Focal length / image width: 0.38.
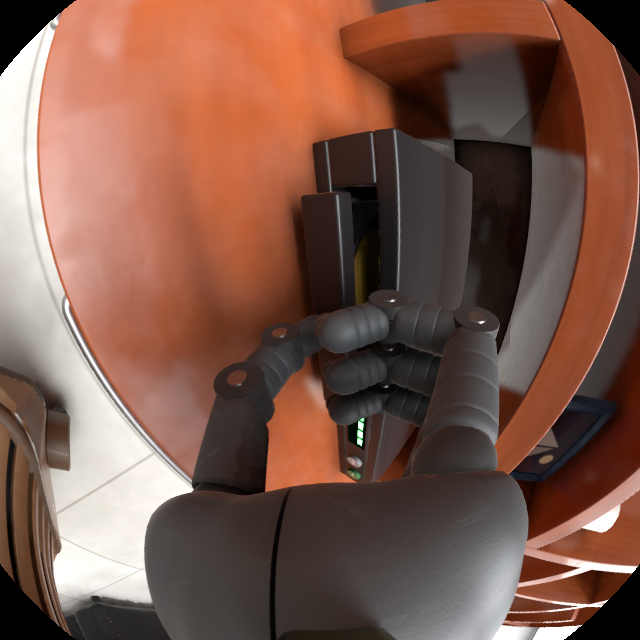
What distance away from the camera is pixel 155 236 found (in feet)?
0.256

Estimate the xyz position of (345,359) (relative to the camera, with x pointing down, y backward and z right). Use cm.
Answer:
(1.6, -9.9, 1.0)

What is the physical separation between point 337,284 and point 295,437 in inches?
5.68

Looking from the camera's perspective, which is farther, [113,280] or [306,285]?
[306,285]

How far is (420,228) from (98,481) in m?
0.913

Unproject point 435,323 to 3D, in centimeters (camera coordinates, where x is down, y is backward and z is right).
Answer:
(0.1, -7.6, 3.9)

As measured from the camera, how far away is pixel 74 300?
5.8cm

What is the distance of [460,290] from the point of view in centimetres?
30.6

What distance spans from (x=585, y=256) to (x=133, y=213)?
8.65 inches

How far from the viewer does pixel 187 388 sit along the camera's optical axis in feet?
0.353

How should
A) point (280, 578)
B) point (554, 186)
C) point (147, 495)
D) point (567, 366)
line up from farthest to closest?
point (147, 495), point (554, 186), point (567, 366), point (280, 578)

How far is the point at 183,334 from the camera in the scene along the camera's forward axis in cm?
10.0

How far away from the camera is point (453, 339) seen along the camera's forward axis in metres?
0.066

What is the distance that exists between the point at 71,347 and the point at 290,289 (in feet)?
1.812

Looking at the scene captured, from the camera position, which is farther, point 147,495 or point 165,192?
point 147,495

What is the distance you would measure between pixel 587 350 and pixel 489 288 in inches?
15.24

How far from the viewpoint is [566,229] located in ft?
0.315

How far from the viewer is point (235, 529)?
0.025 metres

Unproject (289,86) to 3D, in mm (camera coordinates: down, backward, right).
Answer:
(-133, -92, -17)

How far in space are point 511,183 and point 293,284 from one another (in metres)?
0.455

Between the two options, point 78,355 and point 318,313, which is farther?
point 78,355

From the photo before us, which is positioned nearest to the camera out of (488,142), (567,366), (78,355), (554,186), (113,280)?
(113,280)

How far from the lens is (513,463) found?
15.1 centimetres
